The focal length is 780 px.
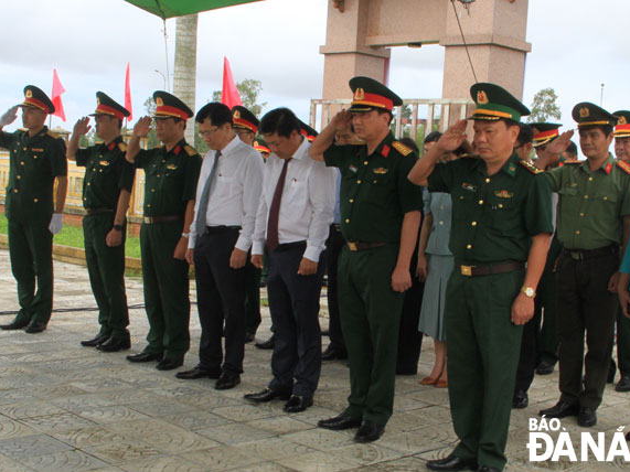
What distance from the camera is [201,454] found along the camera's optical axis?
3.86 metres

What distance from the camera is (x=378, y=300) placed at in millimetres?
4171

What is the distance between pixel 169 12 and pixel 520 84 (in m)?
3.56

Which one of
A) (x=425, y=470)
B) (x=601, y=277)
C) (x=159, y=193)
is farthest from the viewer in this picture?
(x=159, y=193)

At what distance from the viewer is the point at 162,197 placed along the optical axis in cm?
560

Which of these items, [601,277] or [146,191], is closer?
[601,277]

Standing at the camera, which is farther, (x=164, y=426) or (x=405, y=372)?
(x=405, y=372)

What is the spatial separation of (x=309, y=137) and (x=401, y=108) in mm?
2516

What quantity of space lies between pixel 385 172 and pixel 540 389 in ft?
7.82

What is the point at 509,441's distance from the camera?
4293mm

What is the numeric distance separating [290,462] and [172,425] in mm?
880

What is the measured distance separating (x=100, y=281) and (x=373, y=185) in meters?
3.13

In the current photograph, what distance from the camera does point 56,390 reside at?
16.3 feet

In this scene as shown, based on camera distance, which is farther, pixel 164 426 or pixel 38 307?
pixel 38 307

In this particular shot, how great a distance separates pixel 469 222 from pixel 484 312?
0.44 meters

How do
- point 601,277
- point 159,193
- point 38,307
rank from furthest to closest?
point 38,307 → point 159,193 → point 601,277

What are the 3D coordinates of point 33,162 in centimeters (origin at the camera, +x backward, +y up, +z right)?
(-677, 64, -244)

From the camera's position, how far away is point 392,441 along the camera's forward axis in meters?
4.20

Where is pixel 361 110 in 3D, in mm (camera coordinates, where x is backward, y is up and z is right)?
(-4192, 676, 250)

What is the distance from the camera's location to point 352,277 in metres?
4.26

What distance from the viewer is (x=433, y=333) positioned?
17.9 ft

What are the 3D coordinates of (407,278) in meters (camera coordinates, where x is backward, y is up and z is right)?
(-4.11, -0.22, 0.49)

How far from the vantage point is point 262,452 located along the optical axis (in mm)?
3922
